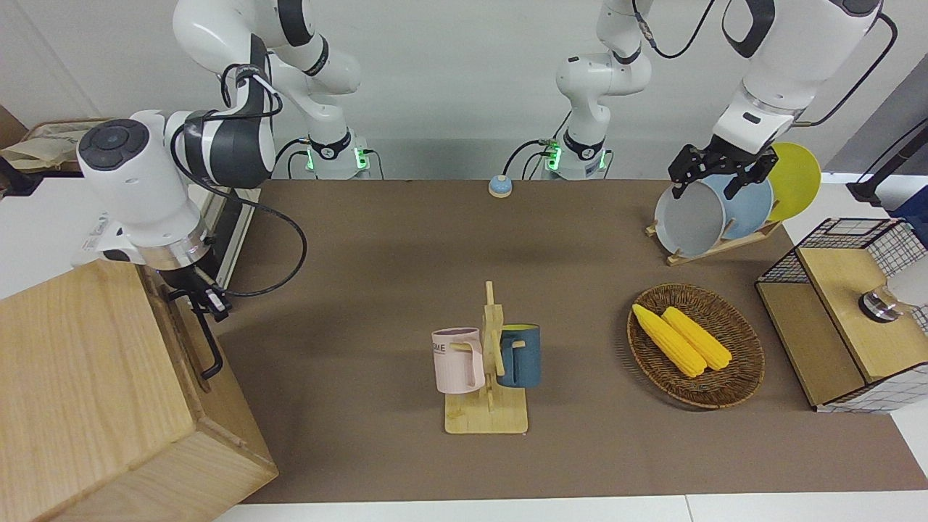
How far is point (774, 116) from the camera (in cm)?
57.8
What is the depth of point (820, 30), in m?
0.494
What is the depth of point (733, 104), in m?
0.599
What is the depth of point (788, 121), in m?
0.579
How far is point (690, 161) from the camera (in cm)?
68.8
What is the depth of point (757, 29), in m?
0.557
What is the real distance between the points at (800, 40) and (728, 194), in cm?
29.7
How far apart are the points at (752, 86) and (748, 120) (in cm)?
4.5
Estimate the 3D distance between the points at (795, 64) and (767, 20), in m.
0.068
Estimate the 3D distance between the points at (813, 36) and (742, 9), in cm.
11.2
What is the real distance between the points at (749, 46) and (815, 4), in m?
0.088
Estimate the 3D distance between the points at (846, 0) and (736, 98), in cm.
14.3
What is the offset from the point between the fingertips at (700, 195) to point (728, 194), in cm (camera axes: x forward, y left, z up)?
-1.0, -4.4, 0.0
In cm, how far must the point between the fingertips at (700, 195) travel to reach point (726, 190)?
4.5
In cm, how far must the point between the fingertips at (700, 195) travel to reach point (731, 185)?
4.9
